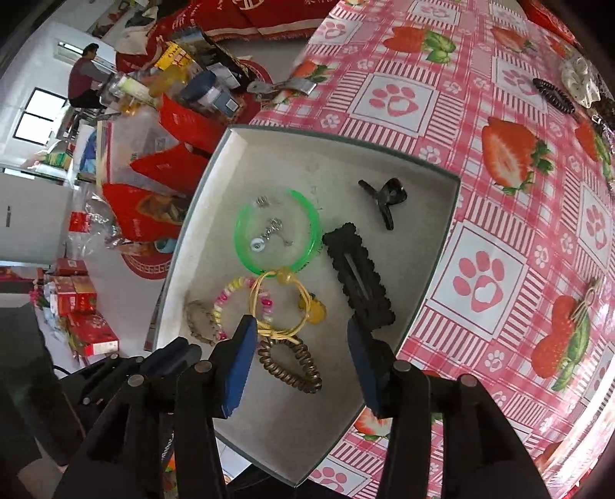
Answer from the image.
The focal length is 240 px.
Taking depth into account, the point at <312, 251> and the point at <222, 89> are 18.8in apart.
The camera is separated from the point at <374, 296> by 6.4in.
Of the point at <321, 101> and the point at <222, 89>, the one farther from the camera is the point at <222, 89>.
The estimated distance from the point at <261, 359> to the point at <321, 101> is 9.9in.
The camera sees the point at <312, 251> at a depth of 7.1in.
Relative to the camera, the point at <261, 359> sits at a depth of 7.0in.
